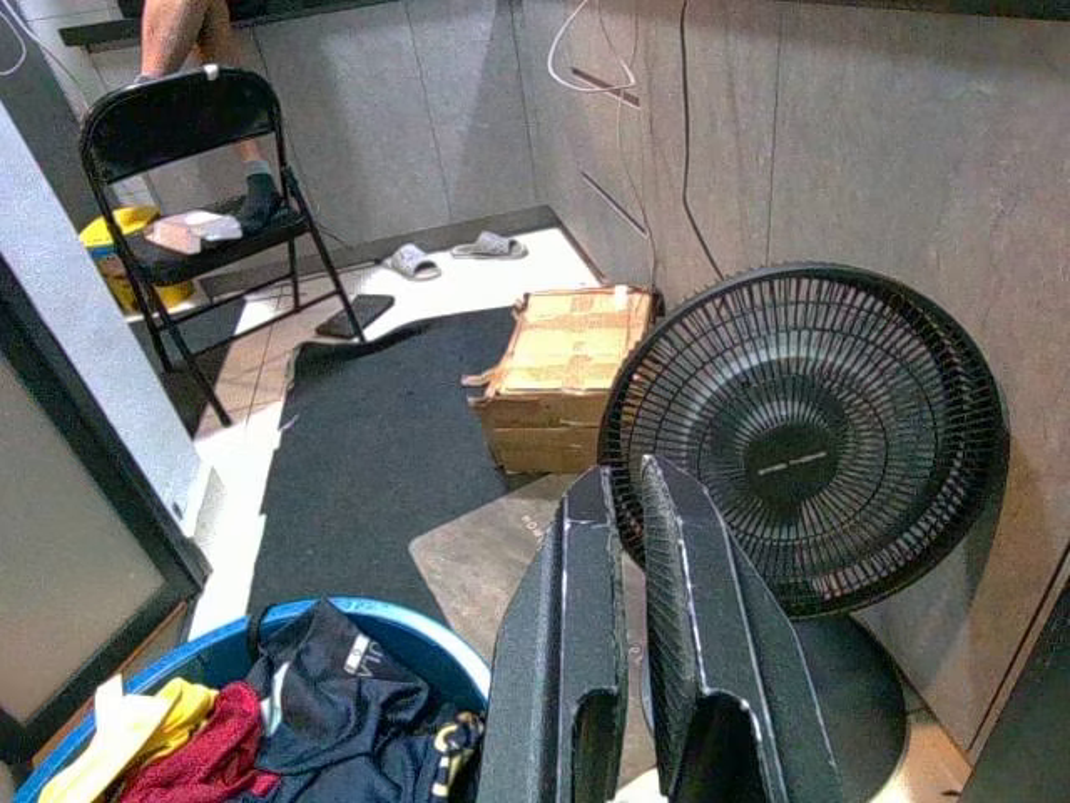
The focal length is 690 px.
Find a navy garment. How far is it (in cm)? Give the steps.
Position in the image: (351, 720)
Edge pixels: (263, 700), (451, 713)
Size in the image = √((451 - 263)² + (713 - 700)²) = 188 px
Actual size ≈ 12.3 cm
Depth = focal length × actual size / size in the image = 690 × 12.3 / 188 = 45.1 cm
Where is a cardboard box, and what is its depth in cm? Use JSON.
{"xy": [540, 409], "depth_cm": 120.7}
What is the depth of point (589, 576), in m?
0.080
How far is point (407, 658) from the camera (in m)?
0.469
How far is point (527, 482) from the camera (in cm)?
130.3
